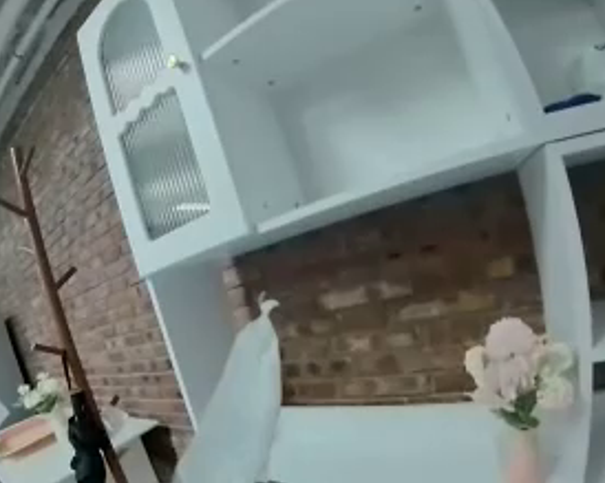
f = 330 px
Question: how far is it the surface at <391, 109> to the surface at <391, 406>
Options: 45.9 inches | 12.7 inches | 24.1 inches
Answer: 24.1 inches

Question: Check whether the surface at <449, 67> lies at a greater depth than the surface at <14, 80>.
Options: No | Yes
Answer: No

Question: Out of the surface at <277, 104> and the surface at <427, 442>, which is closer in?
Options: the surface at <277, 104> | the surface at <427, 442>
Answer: the surface at <427, 442>

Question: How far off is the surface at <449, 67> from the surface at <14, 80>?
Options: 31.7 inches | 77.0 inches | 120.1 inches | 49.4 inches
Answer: 77.0 inches

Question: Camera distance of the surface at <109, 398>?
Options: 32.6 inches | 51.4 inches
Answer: 51.4 inches

